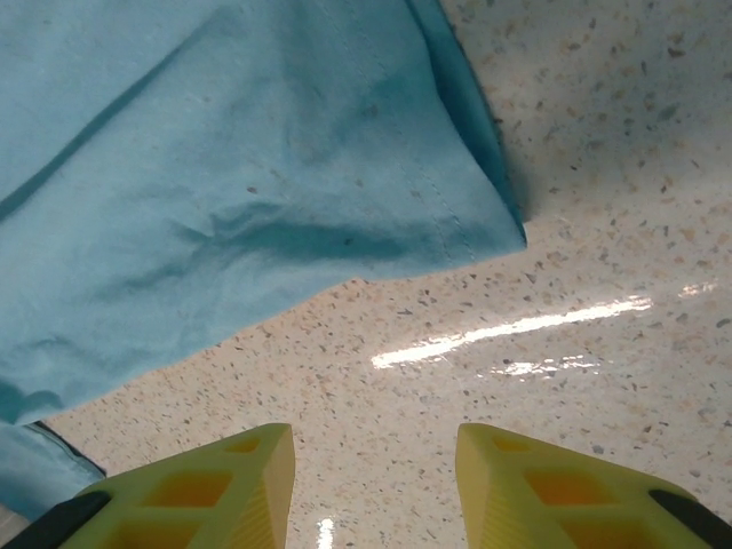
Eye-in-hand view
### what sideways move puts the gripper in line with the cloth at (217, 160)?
Estimate: 2.2 inches left.

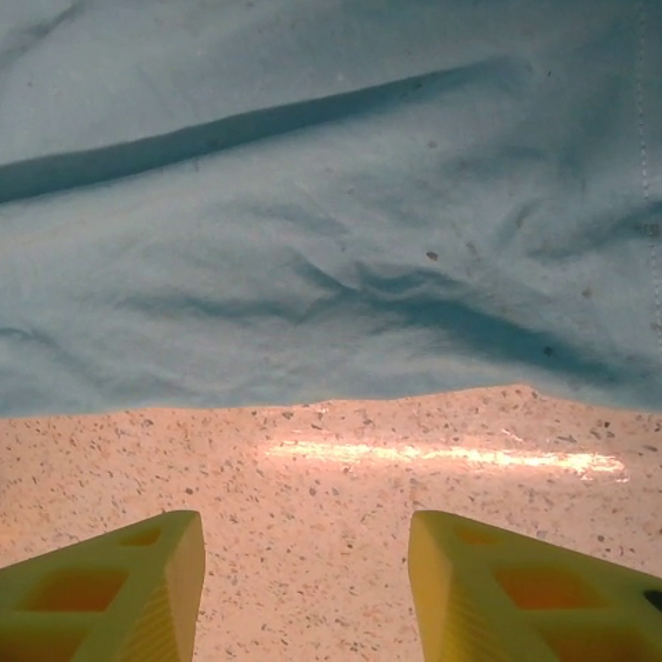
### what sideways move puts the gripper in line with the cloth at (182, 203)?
Estimate: 1.7 inches left.

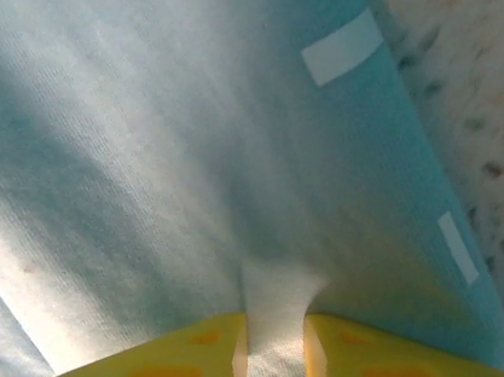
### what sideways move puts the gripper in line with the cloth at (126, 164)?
Estimate: 1.1 inches left.

